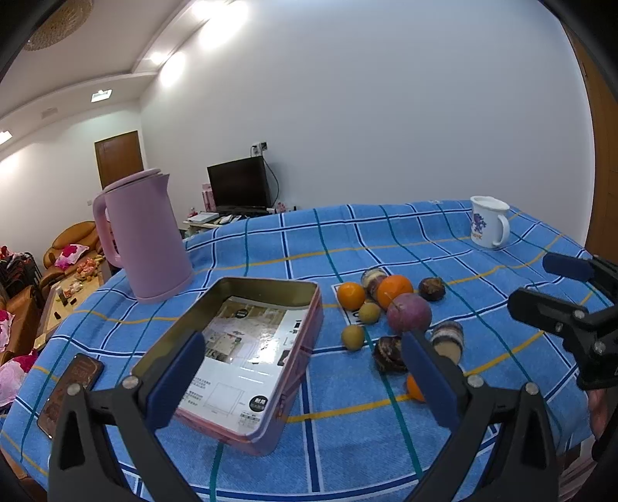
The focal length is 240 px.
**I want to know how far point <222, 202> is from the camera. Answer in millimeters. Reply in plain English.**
From the lens, point <222, 202> is about 2208 mm away.

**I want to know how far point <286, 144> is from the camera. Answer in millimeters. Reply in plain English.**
From the lens, point <286, 144> is about 1670 mm away.

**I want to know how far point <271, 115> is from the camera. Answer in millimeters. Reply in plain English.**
From the lens, point <271, 115> is about 1614 mm away.

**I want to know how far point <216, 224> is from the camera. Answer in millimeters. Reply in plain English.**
From the lens, point <216, 224> is about 2052 mm away.

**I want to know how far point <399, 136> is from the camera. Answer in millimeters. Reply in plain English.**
From the lens, point <399, 136> is about 1194 mm away.

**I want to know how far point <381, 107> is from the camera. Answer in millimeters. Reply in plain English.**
From the lens, point <381, 107> is about 1159 mm away.

